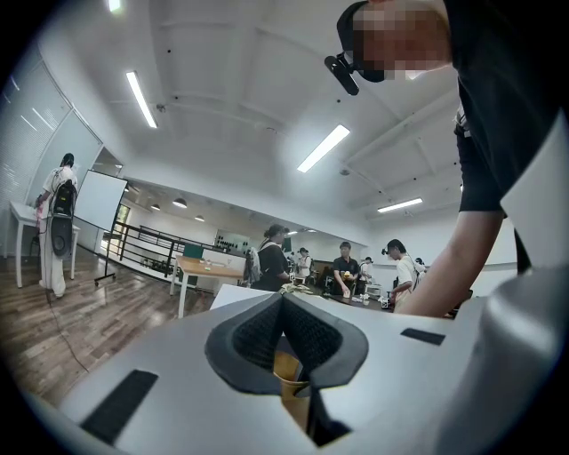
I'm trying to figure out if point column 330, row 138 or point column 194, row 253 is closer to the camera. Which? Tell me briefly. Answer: Closer: point column 330, row 138
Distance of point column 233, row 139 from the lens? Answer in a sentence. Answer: I'd estimate 9.7 ft.
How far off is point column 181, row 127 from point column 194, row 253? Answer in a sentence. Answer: The distance is about 11.0 ft.
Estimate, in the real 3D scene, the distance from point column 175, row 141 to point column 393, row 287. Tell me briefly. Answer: Around 26.5 ft.
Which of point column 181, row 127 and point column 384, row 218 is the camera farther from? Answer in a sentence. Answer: Point column 384, row 218 is further.
